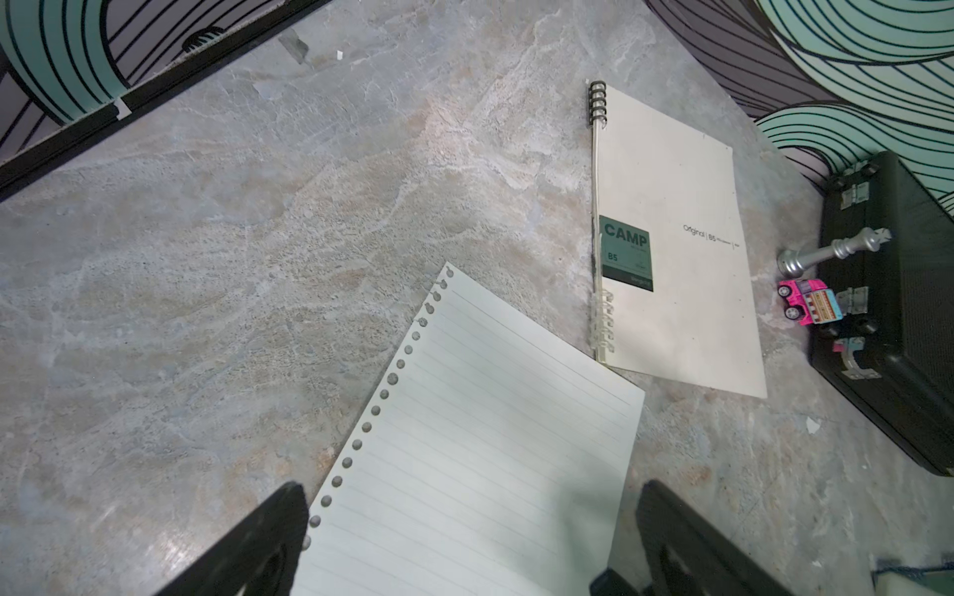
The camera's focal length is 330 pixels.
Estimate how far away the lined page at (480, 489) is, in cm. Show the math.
Physical span ≈ 18.1 cm
Edge pixels: (358, 422), (607, 560)
Span in pixels = sqrt((607 - 358)^2 + (560 - 422)^2) = 285 px
Depth = focal length * physical span / span in pixels = 330 * 18.1 / 285 = 21.0 cm
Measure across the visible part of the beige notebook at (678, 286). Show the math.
Physical span ≈ 26.1 cm
Edge pixels: (676, 120), (680, 380)
Span in pixels = sqrt((680 - 676)^2 + (380 - 120)^2) = 260 px
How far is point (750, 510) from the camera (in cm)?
26.9
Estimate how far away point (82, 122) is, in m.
0.185
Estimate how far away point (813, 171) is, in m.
0.436
